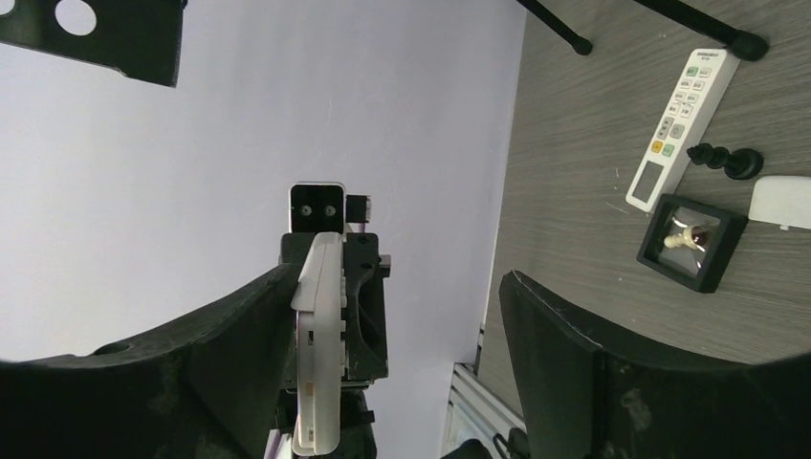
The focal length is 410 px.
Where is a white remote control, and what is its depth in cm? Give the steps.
Pixel: (711, 67)
Edge pixels: (661, 118), (700, 138)
Apparent size = sqrt((700 - 661)^2 + (138 - 118)^2) = 44 px
True size: about 3.8 cm
Depth = focal length * true size / apparent size = 410 * 3.8 / 44 = 35.4 cm
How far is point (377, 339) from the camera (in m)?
0.248
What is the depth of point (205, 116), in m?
0.634
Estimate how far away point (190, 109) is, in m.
0.627
